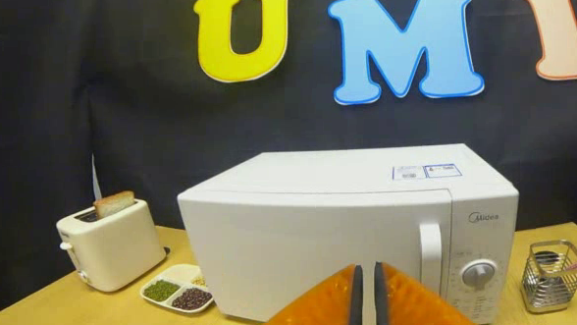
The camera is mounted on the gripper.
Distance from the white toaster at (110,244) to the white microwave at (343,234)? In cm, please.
48
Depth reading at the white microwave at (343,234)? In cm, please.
31
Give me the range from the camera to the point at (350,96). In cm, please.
70
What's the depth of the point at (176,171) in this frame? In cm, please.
90
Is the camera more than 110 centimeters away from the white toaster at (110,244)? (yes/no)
No
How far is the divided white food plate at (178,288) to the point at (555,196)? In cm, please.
80
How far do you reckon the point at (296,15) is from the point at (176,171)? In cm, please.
59
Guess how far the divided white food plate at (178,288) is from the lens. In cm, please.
55
